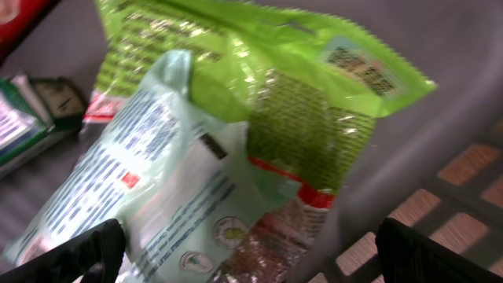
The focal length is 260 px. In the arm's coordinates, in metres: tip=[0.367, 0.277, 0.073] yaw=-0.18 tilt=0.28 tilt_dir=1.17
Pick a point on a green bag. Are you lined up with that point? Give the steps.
Green bag: pixel (315, 102)
Going straight down, the gripper lands at: (244, 183)
Error right in the picture ≈ 0.027 m
Error up in the picture ≈ 0.048 m
Picture right, in the arm's axes = (cos(yaw), sin(yaw)) = (cos(-0.18), sin(-0.18)) = (0.984, -0.179)
Picture up, in the arm's axes = (-sin(yaw), cos(yaw)) = (0.179, 0.984)
Move = error right × picture right + error up × picture up = 0.027 × (0.984, -0.179) + 0.048 × (0.179, 0.984) = (0.035, 0.042) m
Goal = tip + move = (0.367, 0.277) + (0.035, 0.042) = (0.402, 0.319) m
Length of the move = √(0.035² + 0.042²) = 0.055 m
Lined up (within 0.02 m)? 0.055 ≥ 0.02, so no
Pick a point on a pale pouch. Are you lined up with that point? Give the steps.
Pale pouch: pixel (157, 189)
Going straight down, the gripper lands at: (244, 183)
Error right in the picture ≈ -0.033 m
Error up in the picture ≈ 0.017 m (as if seen from straight overhead; perspective puts the point's pixel below the landing spot)
Picture right, in the arm's axes = (cos(yaw), sin(yaw)) = (cos(-0.18), sin(-0.18)) = (0.984, -0.179)
Picture up, in the arm's axes = (-sin(yaw), cos(yaw)) = (0.179, 0.984)
Move = error right × picture right + error up × picture up = -0.033 × (0.984, -0.179) + 0.017 × (0.179, 0.984) = (-0.029, 0.023) m
Goal = tip + move = (0.367, 0.277) + (-0.029, 0.023) = (0.338, 0.300) m
Length of the move = √((-0.029)² + 0.023²) = 0.037 m
Lined up (within 0.02 m)? 0.037 ≥ 0.02, so no
